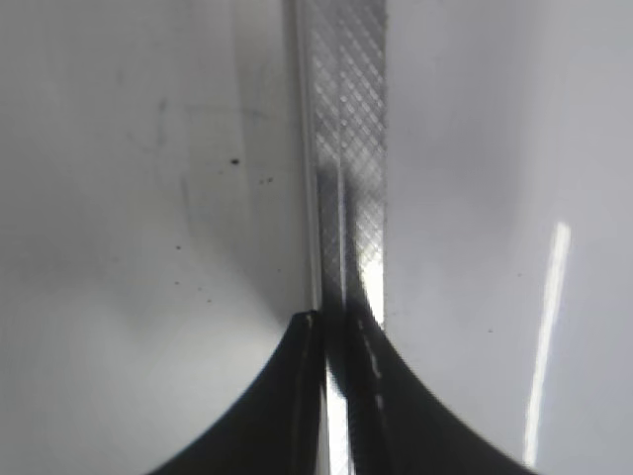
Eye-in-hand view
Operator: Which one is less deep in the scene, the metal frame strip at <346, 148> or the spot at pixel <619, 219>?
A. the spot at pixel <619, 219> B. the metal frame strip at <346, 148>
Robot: B. the metal frame strip at <346, 148>
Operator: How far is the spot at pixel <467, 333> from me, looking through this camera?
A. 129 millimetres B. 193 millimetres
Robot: A. 129 millimetres
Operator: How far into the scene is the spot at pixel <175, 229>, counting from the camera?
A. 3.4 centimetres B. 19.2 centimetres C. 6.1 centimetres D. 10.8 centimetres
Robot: D. 10.8 centimetres
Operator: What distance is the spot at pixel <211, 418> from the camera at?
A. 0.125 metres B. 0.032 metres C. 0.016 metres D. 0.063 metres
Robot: A. 0.125 metres
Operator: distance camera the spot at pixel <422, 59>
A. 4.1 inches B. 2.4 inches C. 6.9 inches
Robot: A. 4.1 inches
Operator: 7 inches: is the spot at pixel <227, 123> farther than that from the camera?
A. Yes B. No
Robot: B. No
